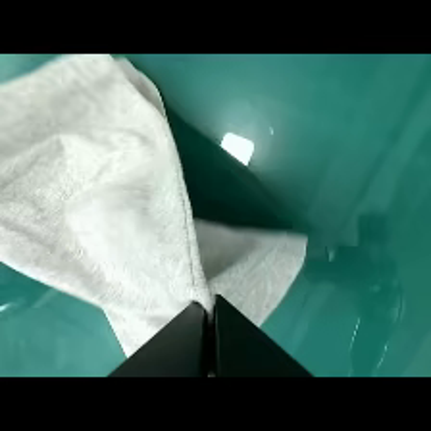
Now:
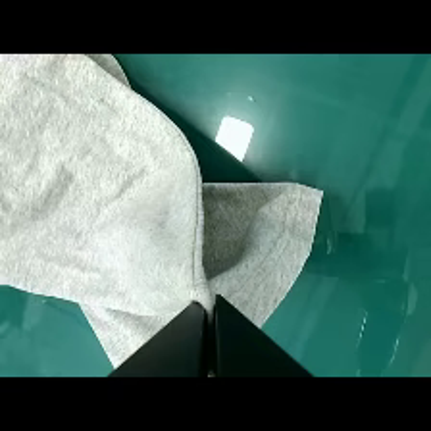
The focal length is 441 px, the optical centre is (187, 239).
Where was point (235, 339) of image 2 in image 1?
on the gripper
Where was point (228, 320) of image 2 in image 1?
on the gripper
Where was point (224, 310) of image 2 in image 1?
on the gripper
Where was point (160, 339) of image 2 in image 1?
on the gripper
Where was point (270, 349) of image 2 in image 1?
on the gripper
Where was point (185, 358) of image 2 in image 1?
on the gripper
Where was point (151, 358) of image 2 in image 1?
on the gripper
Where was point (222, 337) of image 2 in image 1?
on the gripper
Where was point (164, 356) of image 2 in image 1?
on the gripper
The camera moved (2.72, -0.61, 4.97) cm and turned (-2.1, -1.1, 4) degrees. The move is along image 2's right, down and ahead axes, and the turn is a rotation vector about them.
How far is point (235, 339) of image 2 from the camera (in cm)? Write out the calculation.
In image 1: it moves with the camera, so can't triangulate
Depth ≈ 12.4 cm
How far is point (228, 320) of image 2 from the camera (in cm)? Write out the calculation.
In image 1: it moves with the camera, so can't triangulate
Depth ≈ 14.0 cm
